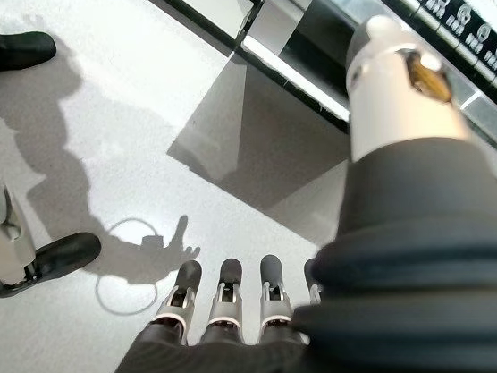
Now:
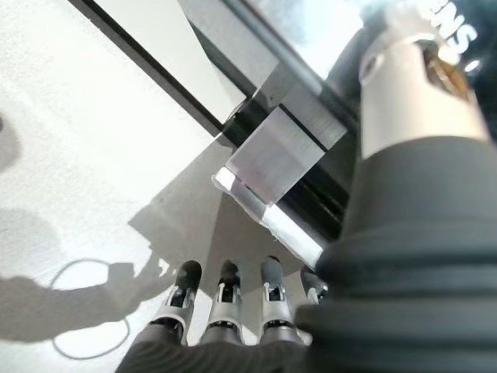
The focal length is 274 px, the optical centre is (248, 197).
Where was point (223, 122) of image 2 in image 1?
[234, 37]
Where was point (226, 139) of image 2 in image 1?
[239, 58]
